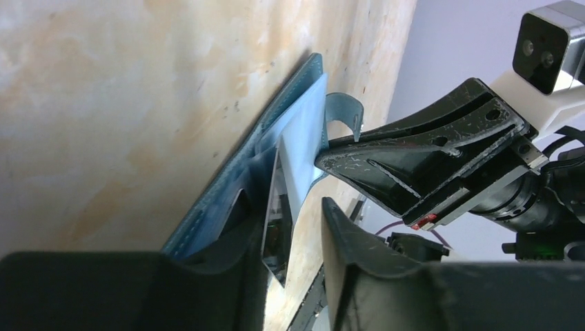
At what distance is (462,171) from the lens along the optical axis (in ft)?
0.64

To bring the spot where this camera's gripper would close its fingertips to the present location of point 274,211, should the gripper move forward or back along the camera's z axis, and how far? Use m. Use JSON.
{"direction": "back", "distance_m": 0.028}

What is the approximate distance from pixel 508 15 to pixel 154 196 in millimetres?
678

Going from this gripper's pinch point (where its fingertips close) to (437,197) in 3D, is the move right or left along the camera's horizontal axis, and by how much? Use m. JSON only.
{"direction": "right", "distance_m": 0.098}

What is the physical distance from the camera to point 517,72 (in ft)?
0.67

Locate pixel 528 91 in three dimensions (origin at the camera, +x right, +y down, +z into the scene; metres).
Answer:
(0.153, -0.049, 0.194)

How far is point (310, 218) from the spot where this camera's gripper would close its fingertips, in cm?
3.7

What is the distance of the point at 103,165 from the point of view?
0.224 ft

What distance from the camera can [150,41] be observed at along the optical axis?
7.0 centimetres

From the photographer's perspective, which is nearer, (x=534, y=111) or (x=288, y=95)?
(x=288, y=95)

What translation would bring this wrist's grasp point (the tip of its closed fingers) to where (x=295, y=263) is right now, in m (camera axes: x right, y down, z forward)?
(-0.002, 0.068, 0.117)

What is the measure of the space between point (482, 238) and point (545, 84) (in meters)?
0.62

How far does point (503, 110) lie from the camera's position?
176mm

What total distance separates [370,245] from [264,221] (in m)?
0.04

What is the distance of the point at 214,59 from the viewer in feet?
0.30

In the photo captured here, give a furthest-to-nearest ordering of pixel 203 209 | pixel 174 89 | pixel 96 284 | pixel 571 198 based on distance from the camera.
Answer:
pixel 571 198 → pixel 203 209 → pixel 174 89 → pixel 96 284

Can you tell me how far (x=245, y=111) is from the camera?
11.8cm

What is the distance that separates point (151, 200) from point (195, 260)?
0.02m

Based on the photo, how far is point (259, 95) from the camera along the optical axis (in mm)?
124

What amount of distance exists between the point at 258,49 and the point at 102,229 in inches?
3.13

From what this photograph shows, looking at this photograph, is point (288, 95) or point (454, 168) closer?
point (288, 95)

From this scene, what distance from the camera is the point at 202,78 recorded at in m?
0.09

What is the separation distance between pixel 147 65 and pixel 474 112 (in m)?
0.19

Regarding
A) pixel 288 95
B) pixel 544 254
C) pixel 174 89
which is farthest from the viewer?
pixel 544 254

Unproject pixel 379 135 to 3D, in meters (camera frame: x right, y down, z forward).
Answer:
(0.056, -0.020, 0.203)

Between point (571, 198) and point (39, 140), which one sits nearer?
point (39, 140)

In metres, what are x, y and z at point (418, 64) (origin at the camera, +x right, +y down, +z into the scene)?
(0.253, -0.211, 0.620)
